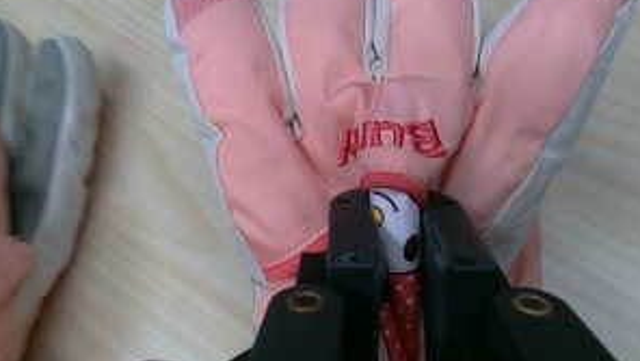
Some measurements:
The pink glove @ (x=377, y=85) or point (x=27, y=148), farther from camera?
Point (x=27, y=148)

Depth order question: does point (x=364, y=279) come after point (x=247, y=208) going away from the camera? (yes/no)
No

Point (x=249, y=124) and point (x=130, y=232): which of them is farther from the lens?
Point (x=130, y=232)

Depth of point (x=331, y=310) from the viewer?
68 millimeters

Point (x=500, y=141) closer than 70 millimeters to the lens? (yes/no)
No

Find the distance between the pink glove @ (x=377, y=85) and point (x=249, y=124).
33 millimeters

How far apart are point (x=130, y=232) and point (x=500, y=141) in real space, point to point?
148 millimeters

